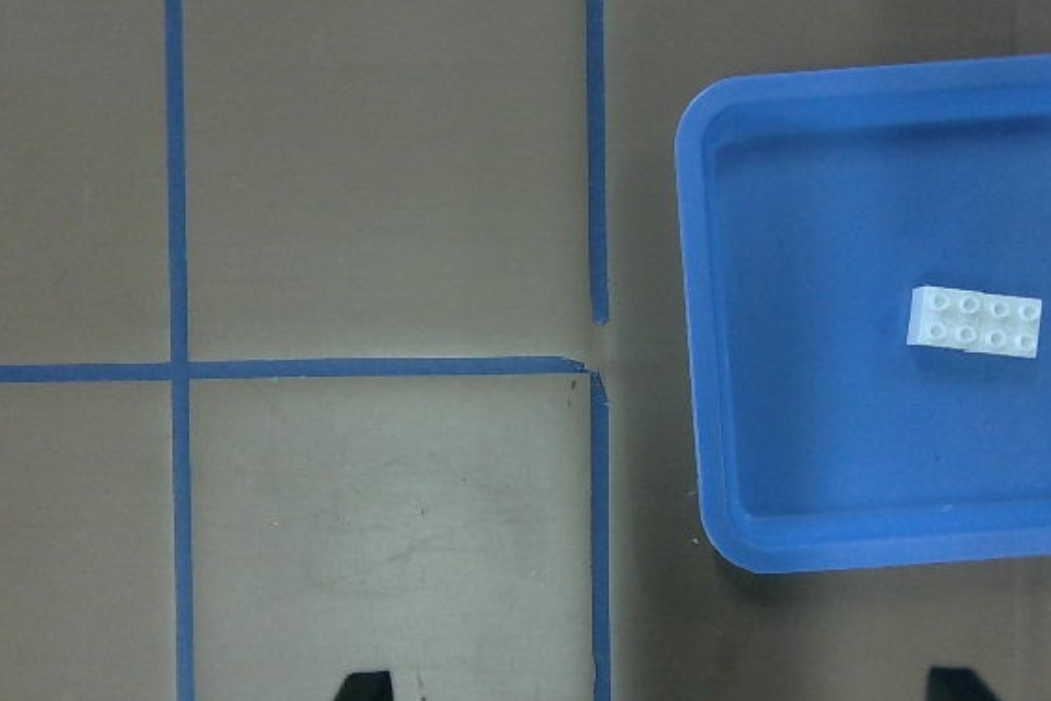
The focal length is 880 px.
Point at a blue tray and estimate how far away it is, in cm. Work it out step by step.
Position in the image: (840, 190)
Edges: (930, 63), (965, 559)
Span in pixels = sqrt((965 - 930)**2 + (559 - 63)**2) = 497 px
True span ~ 25.8 cm
Distance = focal length * true span / span in pixels = 880 * 25.8 / 497 = 45.7 cm
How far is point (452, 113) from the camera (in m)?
0.473
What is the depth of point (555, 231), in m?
0.480
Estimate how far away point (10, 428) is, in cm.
49.1
